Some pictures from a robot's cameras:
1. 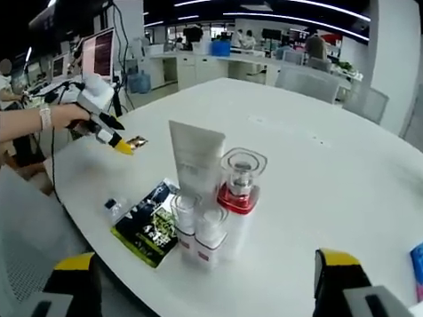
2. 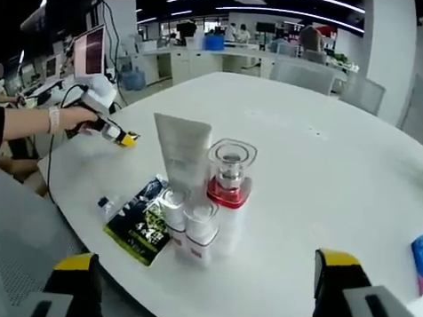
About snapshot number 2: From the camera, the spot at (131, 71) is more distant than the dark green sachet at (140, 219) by 2.809 metres.
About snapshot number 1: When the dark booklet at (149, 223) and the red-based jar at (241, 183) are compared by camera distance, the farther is the dark booklet.
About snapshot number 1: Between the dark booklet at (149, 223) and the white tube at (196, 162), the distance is 0.177 metres.
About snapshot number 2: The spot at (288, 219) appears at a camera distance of 0.281 metres.
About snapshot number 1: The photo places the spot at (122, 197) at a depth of 0.337 metres.
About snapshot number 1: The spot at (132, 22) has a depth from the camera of 3.148 metres.
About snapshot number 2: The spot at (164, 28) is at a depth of 4.762 metres.
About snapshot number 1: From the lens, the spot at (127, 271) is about 0.216 metres away.
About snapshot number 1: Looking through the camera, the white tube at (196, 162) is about 0.180 metres away.
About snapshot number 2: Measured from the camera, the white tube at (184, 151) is 0.168 metres away.
